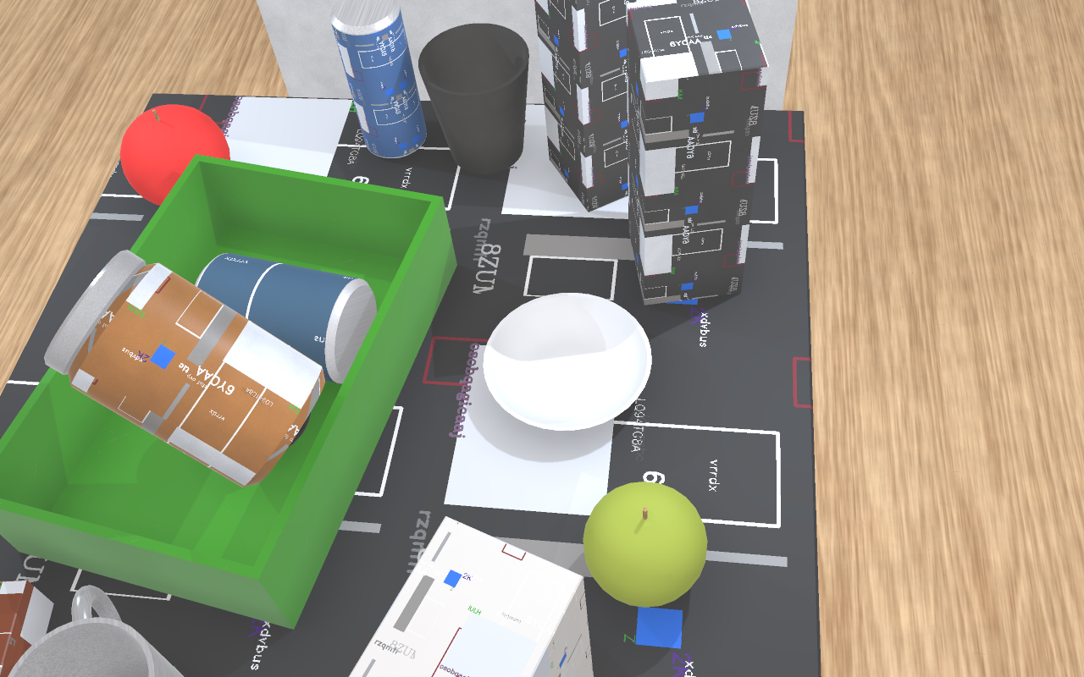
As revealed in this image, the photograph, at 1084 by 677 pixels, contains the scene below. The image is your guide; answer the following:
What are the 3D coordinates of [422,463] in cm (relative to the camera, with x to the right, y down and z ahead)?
(-8.1, 8.4, 71.0)

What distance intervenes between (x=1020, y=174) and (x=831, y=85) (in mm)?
389

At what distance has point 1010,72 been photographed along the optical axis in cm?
200.9

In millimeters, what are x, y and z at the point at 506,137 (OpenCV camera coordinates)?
(-28, -159, 837)

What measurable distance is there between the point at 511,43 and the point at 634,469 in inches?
14.01

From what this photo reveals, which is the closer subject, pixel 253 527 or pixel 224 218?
pixel 253 527

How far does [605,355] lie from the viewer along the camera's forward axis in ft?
2.45

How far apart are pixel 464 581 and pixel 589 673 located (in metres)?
0.13

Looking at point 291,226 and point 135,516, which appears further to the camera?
point 291,226

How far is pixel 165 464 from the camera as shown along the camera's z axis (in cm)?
72.1

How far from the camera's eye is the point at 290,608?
63.6 centimetres

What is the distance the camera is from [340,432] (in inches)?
25.88

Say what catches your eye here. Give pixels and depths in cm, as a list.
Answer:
- can (379, 75): 81.2 cm
- cup (481, 116): 80.5 cm

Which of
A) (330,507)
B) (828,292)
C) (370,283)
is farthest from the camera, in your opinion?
(828,292)

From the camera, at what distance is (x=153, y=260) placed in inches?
29.99

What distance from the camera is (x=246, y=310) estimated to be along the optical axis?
708 millimetres

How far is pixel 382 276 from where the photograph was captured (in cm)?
80.7

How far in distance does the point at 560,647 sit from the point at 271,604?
0.693ft
